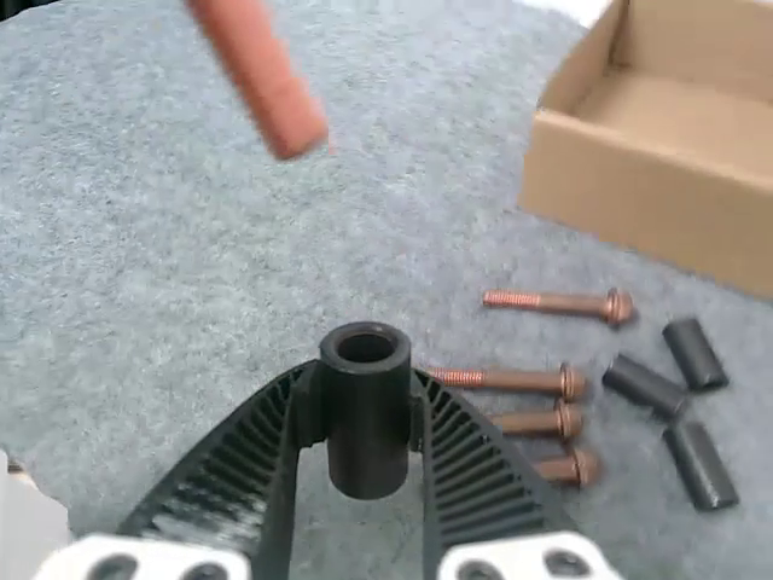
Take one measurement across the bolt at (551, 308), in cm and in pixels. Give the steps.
Actual size ≈ 6.4 cm
Endpoints: (504, 308), (633, 308)
Size in the image = 633 − 504 = 129 px
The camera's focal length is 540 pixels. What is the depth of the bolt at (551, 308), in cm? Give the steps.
Distance from the camera = focal length × actual size ÷ size in the image = 540 × 6.4 ÷ 129 = 26.8 cm
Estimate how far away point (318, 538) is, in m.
0.228
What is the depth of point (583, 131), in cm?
27.7
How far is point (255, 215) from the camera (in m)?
0.340
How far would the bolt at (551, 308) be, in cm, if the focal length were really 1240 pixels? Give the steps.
Distance from the camera = focal length × actual size ÷ size in the image = 1240 × 6.4 ÷ 129 = 61.5 cm
